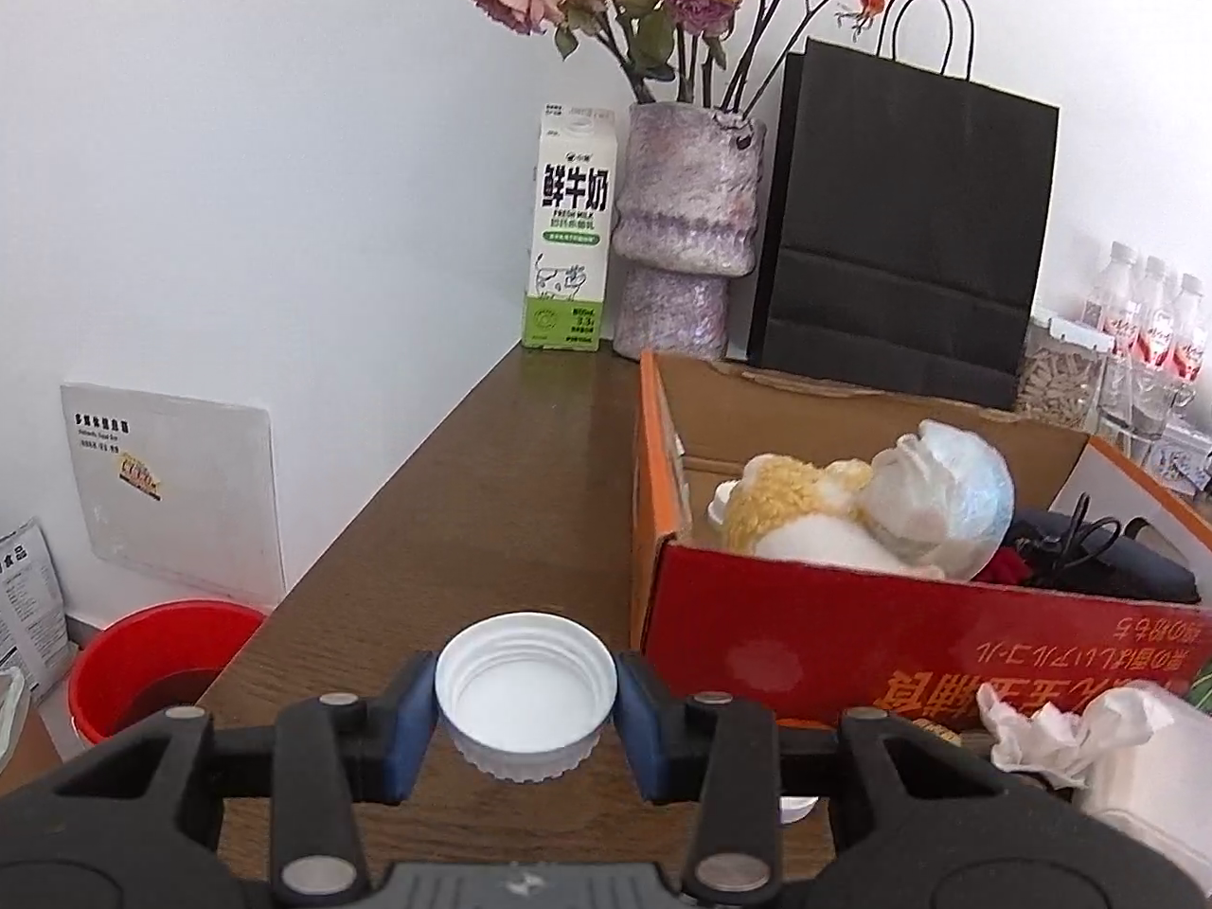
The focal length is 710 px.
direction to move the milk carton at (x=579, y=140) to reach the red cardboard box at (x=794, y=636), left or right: right
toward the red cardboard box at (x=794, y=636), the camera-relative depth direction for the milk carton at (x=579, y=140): closer
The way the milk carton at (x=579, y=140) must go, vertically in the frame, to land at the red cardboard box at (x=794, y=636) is down.
